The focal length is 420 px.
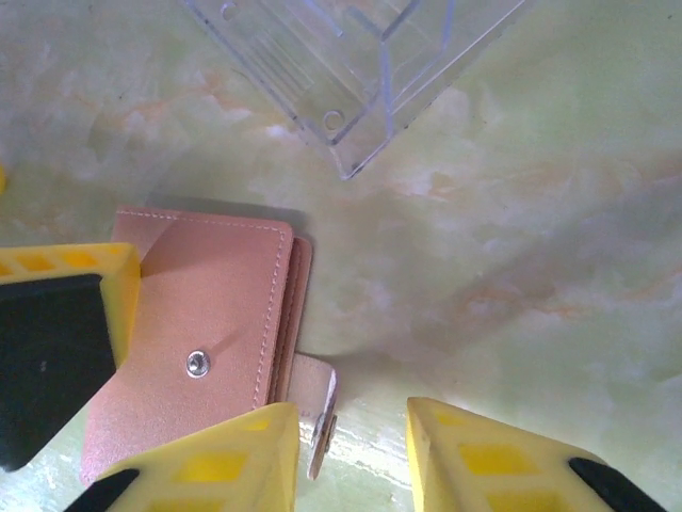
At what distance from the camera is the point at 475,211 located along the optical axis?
0.13 metres

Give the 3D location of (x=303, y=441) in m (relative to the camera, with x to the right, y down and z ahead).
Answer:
(-0.015, 0.066, 0.148)

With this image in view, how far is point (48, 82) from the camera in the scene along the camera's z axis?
0.18 metres

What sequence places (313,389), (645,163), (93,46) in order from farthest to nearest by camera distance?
1. (93,46)
2. (313,389)
3. (645,163)

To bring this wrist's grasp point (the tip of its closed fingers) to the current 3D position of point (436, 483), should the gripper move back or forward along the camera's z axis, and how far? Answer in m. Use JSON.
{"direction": "back", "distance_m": 0.027}

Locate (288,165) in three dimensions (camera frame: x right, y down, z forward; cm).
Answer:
(-2.0, -3.3, 15.2)

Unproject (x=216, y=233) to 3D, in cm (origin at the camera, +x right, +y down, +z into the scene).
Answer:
(-4.6, -0.8, 14.9)

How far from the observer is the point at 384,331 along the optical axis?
0.465 feet

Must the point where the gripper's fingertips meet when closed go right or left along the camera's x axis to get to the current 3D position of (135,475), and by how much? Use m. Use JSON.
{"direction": "left", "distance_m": 0.034}

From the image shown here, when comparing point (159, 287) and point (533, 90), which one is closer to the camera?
point (533, 90)

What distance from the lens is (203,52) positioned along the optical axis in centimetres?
16.2

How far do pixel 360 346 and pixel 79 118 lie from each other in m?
0.15

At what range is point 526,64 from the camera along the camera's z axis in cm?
13.1

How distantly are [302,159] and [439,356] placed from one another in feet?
0.28

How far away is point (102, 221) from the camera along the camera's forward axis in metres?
0.17

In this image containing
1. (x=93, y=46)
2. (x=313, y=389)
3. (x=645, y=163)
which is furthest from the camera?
(x=93, y=46)

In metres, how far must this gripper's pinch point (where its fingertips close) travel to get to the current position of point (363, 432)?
0.06

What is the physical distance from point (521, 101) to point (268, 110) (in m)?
0.09

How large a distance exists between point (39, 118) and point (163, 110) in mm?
66

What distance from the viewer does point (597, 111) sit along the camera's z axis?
12.5 cm

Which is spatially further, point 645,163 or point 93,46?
point 93,46

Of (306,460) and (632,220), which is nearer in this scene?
(632,220)

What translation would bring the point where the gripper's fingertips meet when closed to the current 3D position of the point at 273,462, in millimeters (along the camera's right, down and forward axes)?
(-13, -3, -25)

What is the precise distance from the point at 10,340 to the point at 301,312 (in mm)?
82

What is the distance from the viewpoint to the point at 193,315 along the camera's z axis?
148 millimetres

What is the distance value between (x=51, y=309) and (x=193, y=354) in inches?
2.14

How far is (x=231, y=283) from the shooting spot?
14.5 centimetres
